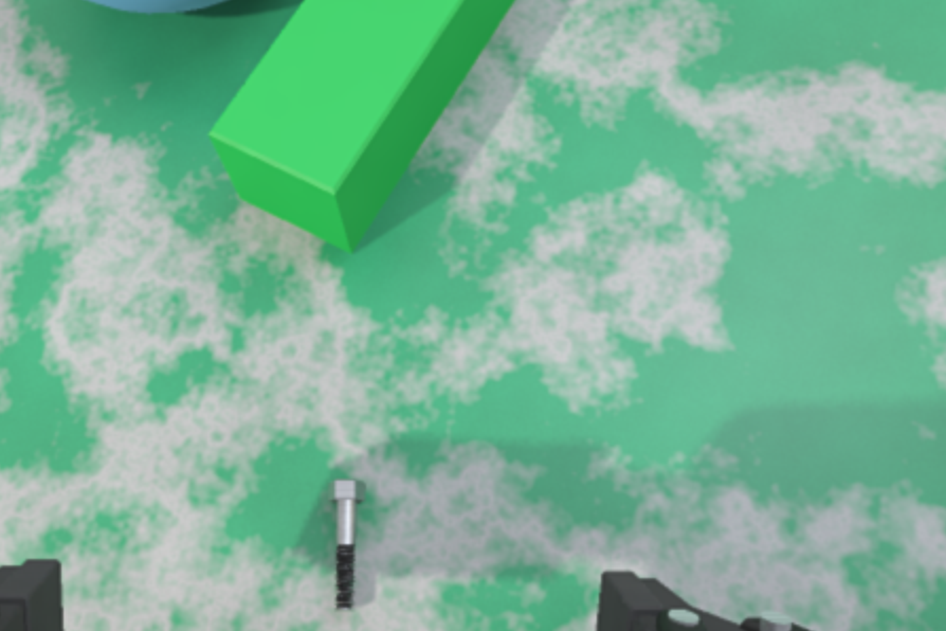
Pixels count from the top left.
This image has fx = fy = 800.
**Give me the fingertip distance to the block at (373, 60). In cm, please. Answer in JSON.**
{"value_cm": 13.4}

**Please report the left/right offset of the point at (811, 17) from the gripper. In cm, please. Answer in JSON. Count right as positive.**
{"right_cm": 13.3}

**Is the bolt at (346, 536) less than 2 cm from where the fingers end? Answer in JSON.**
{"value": false}

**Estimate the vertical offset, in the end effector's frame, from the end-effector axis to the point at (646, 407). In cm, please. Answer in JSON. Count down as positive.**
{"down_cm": -2.8}

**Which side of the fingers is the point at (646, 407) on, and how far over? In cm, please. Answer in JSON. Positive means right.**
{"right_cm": 7.6}

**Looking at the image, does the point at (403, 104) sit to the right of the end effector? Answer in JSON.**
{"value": true}

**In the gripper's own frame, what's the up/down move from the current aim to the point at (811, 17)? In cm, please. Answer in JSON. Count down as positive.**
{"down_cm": -12.9}

